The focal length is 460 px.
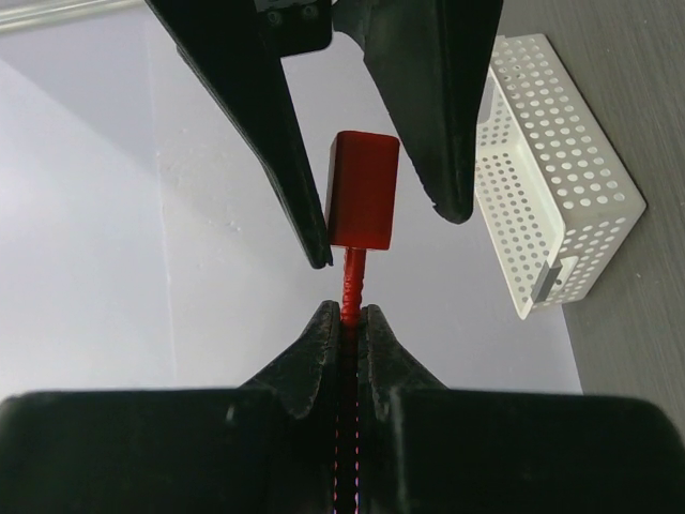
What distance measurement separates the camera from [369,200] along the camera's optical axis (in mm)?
123

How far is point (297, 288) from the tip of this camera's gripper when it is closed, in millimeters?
570

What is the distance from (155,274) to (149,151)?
0.689ft

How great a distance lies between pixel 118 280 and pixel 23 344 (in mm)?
184

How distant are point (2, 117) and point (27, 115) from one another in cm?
4.6

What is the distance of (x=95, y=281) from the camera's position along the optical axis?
75.0cm

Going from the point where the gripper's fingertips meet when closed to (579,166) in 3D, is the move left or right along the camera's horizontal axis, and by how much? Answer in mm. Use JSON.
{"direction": "right", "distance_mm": 224}

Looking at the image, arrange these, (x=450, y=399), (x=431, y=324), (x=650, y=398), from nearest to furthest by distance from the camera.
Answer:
(x=450, y=399), (x=650, y=398), (x=431, y=324)

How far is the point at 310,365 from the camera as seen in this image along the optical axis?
0.09 metres

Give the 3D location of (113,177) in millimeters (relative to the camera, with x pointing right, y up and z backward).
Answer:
(-381, 133, -778)

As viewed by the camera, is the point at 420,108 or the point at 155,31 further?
the point at 155,31

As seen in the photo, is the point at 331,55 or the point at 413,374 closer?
the point at 413,374

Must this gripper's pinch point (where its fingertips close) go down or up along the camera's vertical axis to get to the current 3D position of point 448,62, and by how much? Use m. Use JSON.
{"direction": "up", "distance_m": 0.065}

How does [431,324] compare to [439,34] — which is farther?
[431,324]

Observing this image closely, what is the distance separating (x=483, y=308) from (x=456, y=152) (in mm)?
599

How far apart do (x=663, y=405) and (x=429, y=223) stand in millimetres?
381

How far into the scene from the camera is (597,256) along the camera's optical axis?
463mm

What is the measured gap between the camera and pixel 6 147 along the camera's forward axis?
810mm

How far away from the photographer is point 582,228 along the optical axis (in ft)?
1.33

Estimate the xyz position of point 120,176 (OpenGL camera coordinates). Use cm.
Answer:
(-37.0, 13.5, -77.8)

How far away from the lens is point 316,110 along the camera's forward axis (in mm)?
767

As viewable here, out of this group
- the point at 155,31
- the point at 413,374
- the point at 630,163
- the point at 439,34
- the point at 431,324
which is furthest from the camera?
the point at 155,31

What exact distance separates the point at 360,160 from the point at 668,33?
36.0 centimetres

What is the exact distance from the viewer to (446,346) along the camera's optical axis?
2.214 feet

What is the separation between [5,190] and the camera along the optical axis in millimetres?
795

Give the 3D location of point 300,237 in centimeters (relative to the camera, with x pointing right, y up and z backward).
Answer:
(-1.0, 0.5, -11.6)

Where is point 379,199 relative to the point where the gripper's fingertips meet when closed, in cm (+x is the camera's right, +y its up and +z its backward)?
(0.9, 3.4, 2.6)
